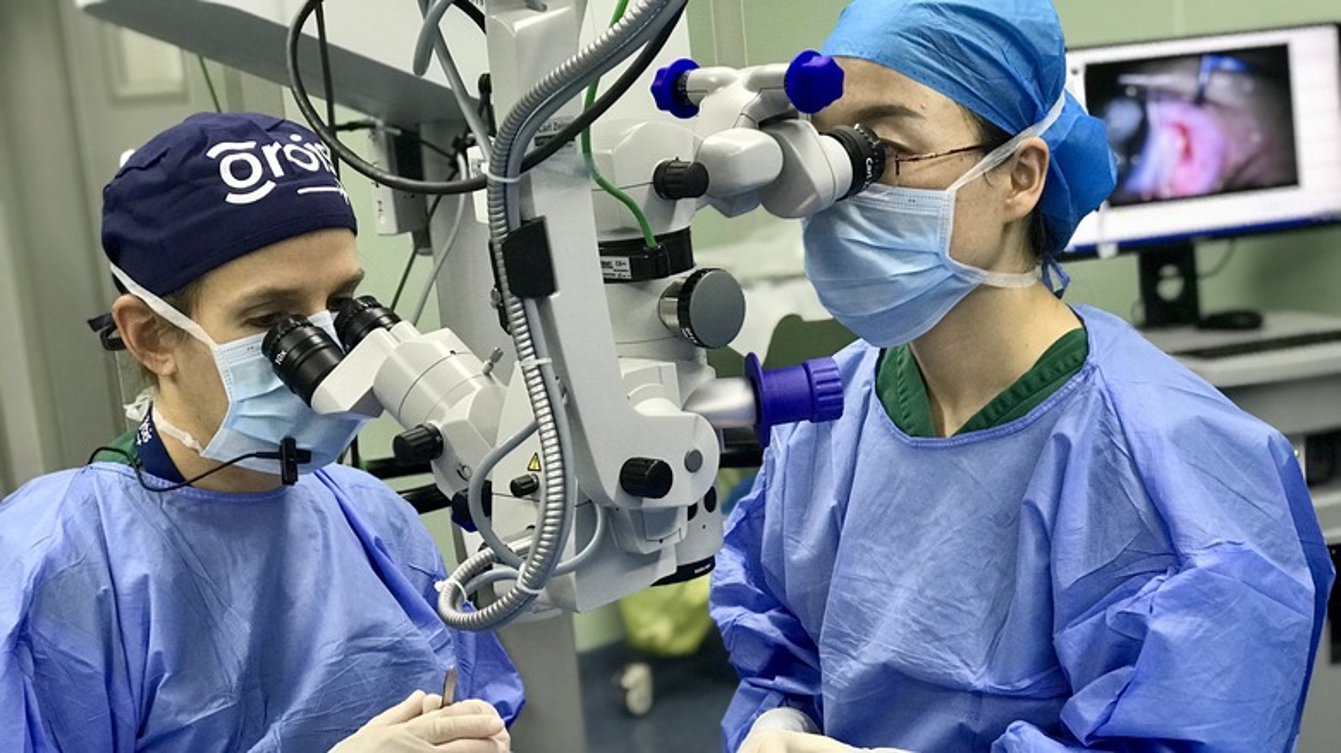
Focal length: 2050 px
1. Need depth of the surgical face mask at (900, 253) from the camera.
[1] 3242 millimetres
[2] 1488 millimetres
[2] 1488 millimetres
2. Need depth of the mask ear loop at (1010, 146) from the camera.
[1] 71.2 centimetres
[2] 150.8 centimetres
[2] 150.8 centimetres
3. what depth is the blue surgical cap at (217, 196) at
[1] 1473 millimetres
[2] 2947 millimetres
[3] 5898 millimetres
[1] 1473 millimetres
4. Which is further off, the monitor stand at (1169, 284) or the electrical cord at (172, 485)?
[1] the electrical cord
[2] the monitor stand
[2] the monitor stand
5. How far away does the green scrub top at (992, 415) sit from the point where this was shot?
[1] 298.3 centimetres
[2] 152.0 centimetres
[2] 152.0 centimetres
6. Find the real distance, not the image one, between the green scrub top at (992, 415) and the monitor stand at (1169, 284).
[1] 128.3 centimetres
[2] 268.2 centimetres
[1] 128.3 centimetres
